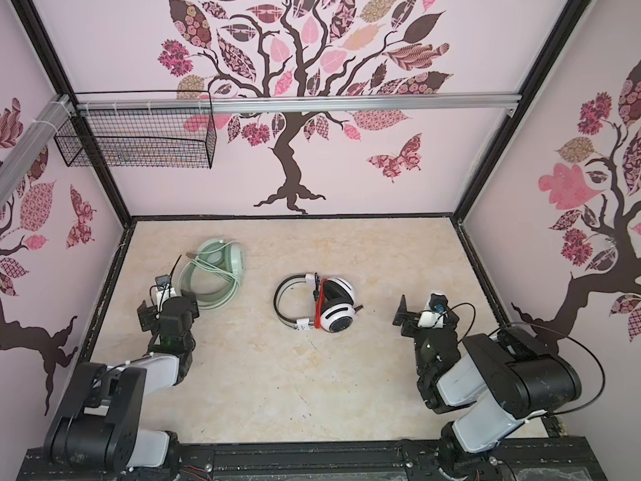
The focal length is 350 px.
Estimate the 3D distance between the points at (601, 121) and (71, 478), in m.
1.346
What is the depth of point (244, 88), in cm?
92.3
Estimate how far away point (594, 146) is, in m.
0.751
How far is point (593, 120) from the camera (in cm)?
75.3
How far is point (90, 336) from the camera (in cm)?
101.1
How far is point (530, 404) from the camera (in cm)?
46.6
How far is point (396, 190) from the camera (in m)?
1.208
